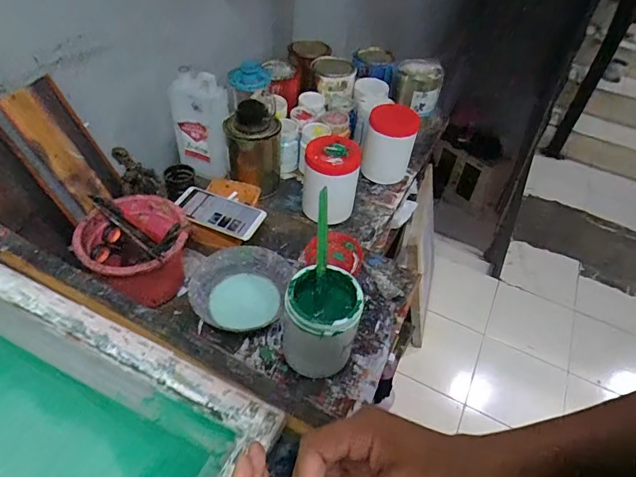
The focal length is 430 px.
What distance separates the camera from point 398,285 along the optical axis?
2.448 feet

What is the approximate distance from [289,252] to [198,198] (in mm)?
189

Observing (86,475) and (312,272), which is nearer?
(86,475)

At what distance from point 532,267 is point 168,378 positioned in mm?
1746

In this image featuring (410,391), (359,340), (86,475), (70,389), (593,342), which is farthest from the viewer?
(593,342)

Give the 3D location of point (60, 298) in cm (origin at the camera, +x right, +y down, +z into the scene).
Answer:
(-27.0, 6.3, 45.2)

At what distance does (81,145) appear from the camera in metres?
0.694

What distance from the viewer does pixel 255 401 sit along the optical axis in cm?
39.6

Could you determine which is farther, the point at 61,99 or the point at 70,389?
the point at 61,99

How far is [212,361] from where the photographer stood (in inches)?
18.47

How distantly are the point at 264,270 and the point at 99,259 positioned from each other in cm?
24.0

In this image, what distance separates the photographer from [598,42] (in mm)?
1955

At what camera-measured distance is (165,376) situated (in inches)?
15.92

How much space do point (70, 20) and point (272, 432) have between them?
3.266 ft

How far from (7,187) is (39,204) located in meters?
0.046

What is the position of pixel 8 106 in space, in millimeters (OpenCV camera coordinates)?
(-437, -187, 610)

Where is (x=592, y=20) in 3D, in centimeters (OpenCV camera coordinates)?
(113.6, -90.5, 178.8)

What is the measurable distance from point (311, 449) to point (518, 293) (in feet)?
5.483

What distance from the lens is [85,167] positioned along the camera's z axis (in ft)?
2.292

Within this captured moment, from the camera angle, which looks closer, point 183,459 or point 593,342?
point 183,459

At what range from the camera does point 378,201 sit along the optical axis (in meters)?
0.896

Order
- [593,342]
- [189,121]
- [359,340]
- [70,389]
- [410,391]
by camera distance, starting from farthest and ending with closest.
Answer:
[593,342] > [410,391] > [189,121] > [359,340] > [70,389]

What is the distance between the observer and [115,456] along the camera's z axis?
0.386 m
